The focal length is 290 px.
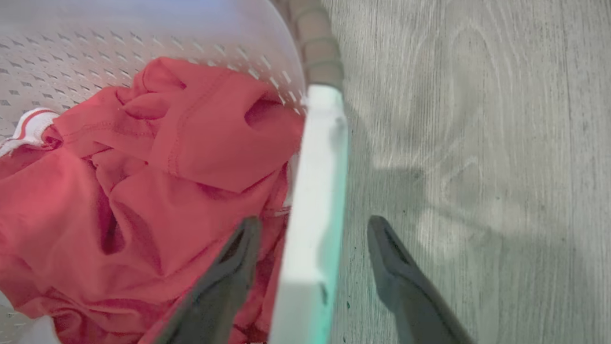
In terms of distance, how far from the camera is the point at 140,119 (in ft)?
0.543

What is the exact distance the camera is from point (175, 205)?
6.01 inches

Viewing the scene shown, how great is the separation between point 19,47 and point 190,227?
0.145 metres

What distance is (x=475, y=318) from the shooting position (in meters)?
0.191

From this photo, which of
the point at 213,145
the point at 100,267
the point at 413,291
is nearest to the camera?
the point at 413,291

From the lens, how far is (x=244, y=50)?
13.9 centimetres

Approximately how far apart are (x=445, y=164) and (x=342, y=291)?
12.2 cm

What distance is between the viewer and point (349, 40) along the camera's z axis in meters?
0.246

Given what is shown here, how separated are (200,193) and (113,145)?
62 millimetres

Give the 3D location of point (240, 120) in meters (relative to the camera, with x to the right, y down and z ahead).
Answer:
(-0.031, -0.024, 0.137)

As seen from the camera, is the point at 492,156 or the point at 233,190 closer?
the point at 233,190

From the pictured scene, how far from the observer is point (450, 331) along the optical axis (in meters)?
0.066

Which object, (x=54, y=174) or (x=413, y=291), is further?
(x=54, y=174)

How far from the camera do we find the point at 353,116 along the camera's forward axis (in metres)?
0.235

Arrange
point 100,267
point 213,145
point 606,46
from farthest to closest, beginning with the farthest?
point 606,46 → point 100,267 → point 213,145

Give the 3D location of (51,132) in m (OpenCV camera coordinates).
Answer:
(-0.167, -0.026, 0.184)

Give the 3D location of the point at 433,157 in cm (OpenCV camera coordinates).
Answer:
(9.7, -1.1, 21.5)

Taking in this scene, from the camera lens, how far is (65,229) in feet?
0.564

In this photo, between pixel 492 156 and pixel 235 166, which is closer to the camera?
pixel 235 166

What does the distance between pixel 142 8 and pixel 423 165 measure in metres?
0.199

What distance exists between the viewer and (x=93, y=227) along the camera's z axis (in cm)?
16.9

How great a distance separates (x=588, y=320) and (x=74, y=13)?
0.355 m

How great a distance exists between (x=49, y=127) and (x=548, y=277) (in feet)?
1.156
